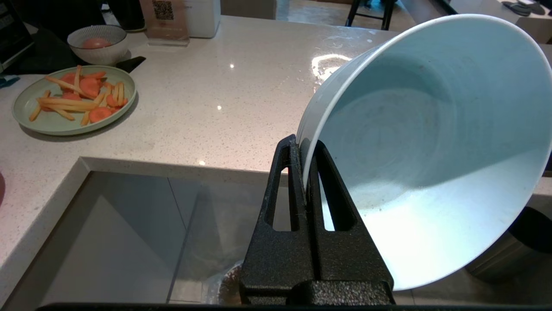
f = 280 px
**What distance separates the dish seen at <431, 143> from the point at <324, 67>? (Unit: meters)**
About 0.530 m apart.

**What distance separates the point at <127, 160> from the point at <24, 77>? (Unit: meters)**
About 0.351 m apart.

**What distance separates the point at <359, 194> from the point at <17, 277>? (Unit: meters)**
About 0.438 m apart.

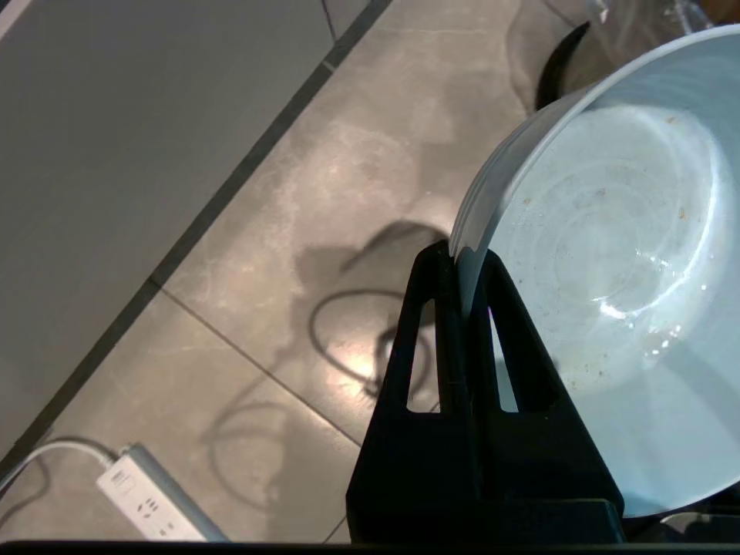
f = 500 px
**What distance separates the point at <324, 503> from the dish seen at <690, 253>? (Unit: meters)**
About 0.583 m apart.

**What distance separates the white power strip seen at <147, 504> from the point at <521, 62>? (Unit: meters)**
About 0.731 m apart.

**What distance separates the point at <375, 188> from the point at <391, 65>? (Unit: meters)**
About 0.160 m apart.

